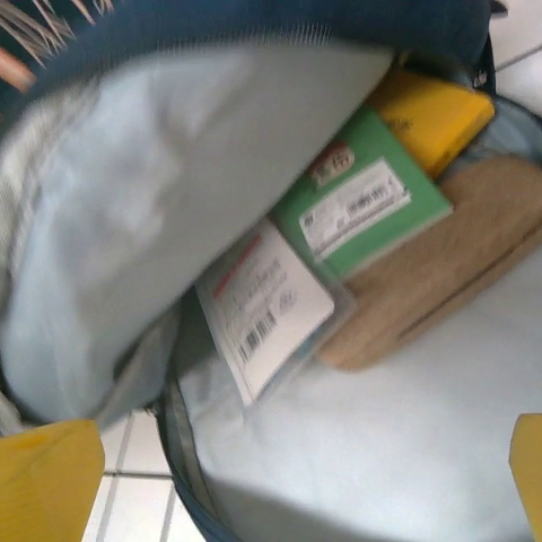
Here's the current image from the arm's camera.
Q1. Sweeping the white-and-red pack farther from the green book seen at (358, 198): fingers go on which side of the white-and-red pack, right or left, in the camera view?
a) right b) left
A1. a

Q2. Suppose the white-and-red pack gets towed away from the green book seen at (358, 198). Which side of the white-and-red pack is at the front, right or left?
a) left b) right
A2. a

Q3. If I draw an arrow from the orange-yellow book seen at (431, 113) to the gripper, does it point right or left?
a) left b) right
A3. a

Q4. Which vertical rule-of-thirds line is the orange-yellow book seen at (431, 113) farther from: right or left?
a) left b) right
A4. a

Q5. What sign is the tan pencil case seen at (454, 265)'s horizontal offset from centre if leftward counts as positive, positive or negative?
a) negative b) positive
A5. a

